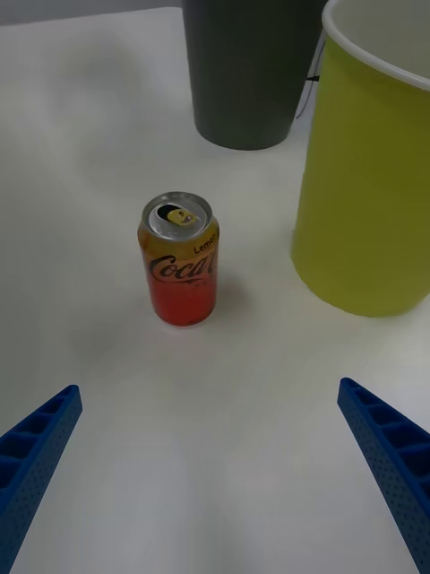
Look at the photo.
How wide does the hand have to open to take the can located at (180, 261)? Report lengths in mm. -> About 60 millimeters.
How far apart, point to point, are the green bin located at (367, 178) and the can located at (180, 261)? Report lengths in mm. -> About 148 millimeters.
